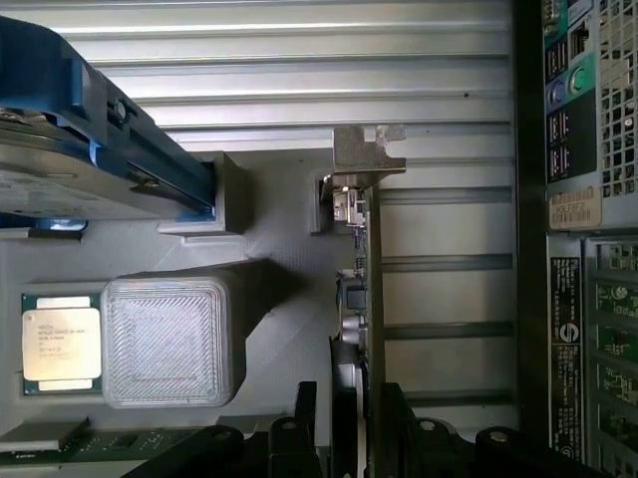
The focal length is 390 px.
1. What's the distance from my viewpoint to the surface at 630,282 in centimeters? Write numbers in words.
Nineteen centimetres
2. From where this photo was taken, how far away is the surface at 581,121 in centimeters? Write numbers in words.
Eighteen centimetres
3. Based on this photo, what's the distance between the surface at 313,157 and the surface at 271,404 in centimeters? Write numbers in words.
Fourteen centimetres
